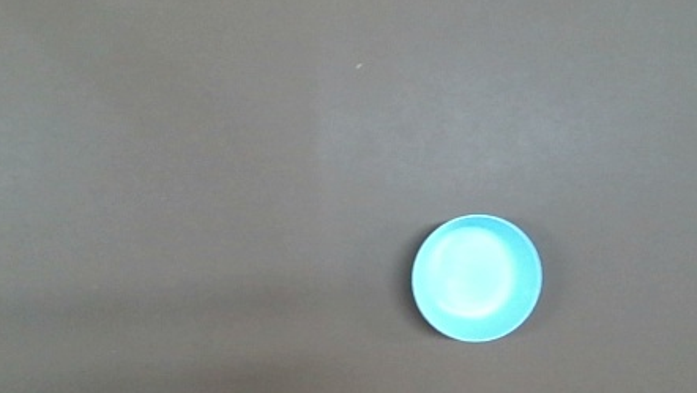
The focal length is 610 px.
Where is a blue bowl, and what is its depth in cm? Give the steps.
Pixel: (478, 275)
Edges: (412, 278), (541, 278)
Size in the image = 541 - 412 = 129 px
Physical size: about 12.3 cm
Depth = focal length * physical size / size in the image = 610 * 12.3 / 129 = 58.2 cm
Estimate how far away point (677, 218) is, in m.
0.609
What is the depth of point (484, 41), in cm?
59.2
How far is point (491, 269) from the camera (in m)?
0.604
